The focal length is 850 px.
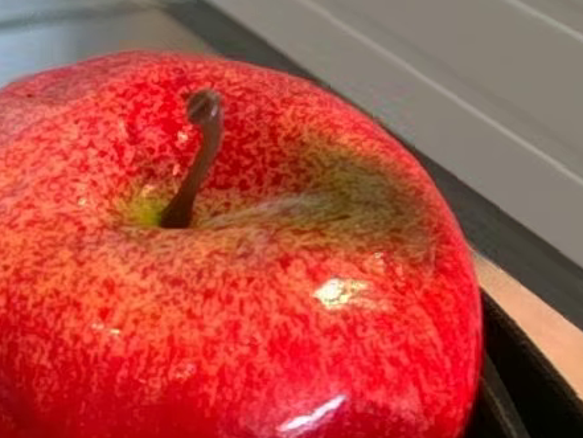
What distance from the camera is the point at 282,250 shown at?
0.276 feet

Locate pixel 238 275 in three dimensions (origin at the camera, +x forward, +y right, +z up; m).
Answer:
(0.080, -0.005, -0.005)

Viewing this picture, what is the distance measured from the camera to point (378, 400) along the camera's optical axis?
0.259 ft

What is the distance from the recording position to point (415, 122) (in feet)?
1.512

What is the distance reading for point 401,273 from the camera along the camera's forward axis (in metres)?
0.087

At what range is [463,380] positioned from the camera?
0.090 m

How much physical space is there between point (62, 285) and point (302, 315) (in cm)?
2.2

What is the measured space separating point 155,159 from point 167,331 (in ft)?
0.090

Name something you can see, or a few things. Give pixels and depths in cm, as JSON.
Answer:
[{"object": "glossy red apple", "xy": [157, 384], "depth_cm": 7.1}]

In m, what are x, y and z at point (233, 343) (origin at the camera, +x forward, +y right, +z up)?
(0.075, -0.005, -0.011)

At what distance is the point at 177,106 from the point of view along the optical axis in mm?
101

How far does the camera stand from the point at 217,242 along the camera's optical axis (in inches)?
3.28

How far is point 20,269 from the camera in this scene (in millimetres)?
76
